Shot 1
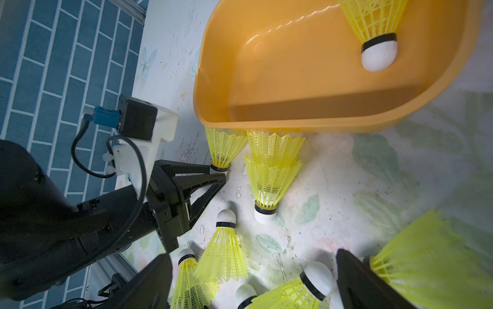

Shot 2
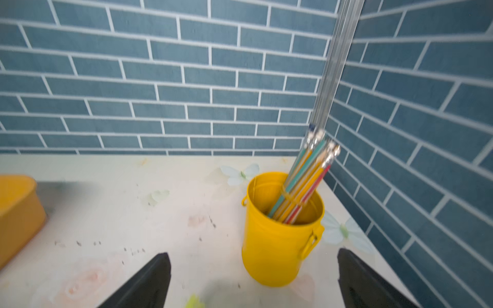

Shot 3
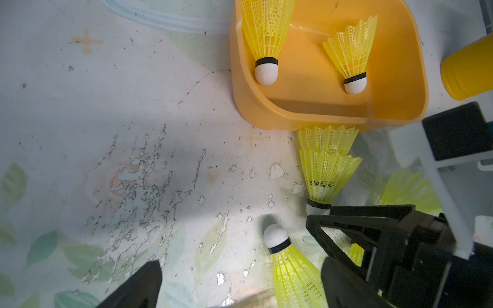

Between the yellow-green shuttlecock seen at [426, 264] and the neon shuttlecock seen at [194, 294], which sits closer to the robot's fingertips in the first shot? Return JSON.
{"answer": "yellow-green shuttlecock"}
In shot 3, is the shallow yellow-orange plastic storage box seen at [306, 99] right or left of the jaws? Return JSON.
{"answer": "right"}
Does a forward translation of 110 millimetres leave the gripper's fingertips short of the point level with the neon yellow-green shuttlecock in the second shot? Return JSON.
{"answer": false}
